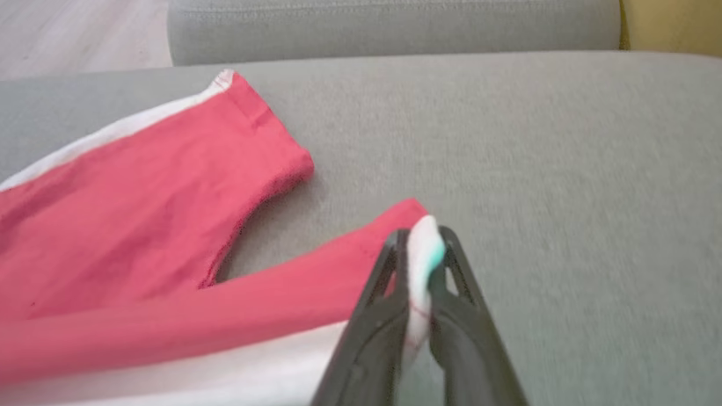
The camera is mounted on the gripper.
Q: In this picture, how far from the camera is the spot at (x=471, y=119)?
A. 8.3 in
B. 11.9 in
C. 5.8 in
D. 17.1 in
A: B.
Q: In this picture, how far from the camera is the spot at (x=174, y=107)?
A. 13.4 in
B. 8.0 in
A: A.
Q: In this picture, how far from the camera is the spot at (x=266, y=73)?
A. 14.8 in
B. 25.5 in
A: A.
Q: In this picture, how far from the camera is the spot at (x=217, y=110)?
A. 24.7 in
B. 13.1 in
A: B.
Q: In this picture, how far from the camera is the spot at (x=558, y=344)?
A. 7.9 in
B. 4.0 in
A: A.
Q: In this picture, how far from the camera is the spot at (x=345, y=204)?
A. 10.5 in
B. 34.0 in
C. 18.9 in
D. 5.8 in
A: A.
